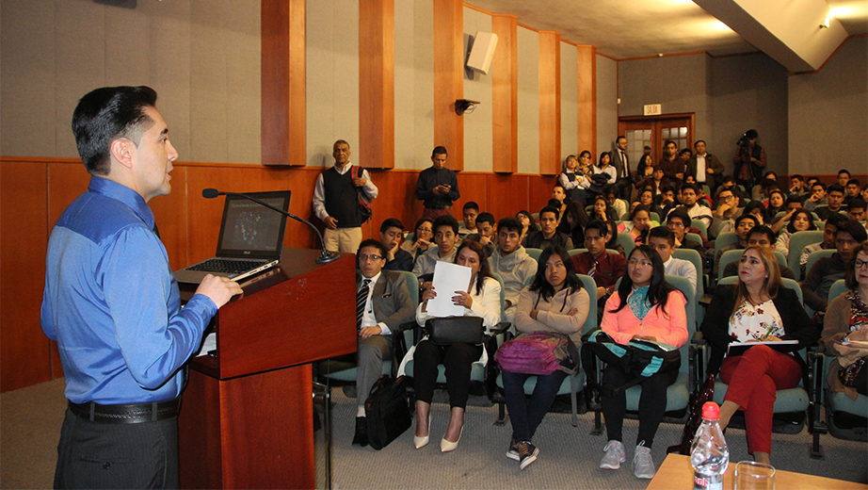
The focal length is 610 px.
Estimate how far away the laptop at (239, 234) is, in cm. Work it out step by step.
Opposite edges: (175, 278), (290, 192)
True span ≈ 45.3 cm
Span in the image = √((290 − 175)² + (278 − 192)²) = 144 px
Depth = focal length × true span / span in the image = 610 × 45.3 / 144 = 191.9 cm
